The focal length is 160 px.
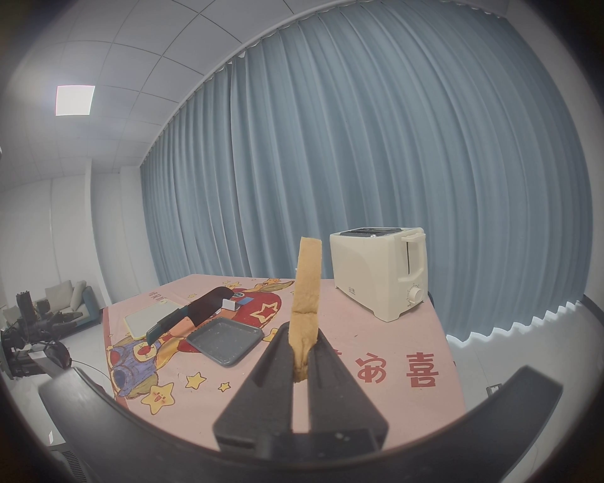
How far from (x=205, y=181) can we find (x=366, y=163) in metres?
1.45

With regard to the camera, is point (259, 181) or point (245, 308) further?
point (259, 181)

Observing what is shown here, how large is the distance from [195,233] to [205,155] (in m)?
0.86

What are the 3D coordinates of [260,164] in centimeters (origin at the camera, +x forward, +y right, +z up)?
(113.7, -31.2, 57.9)

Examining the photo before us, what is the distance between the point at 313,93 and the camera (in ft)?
2.89

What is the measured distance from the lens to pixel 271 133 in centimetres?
103.3

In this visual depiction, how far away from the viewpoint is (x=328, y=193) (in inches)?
38.24

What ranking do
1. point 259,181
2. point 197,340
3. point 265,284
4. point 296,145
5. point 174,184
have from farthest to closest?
1. point 174,184
2. point 259,181
3. point 296,145
4. point 265,284
5. point 197,340

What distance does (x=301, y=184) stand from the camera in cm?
103.9

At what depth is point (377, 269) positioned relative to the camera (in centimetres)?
27.2

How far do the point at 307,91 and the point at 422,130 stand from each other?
2.626 ft

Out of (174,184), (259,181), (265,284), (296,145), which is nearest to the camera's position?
(265,284)

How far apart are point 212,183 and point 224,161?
0.854 feet

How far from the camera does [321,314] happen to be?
1.109 ft

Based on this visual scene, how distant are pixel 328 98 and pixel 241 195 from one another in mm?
946

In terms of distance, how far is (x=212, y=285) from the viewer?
2.157ft

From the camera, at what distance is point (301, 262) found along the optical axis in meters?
0.09

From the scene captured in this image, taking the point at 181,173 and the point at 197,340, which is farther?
the point at 181,173

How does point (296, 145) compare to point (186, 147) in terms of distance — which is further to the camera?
point (186, 147)

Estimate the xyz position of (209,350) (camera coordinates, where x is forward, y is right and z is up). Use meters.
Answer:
(0.248, -0.176, -0.207)

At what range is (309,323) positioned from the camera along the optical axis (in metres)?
0.07

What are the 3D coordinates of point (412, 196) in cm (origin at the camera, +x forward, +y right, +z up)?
(78.2, 60.9, 24.9)

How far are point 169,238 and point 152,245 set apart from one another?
1065 mm
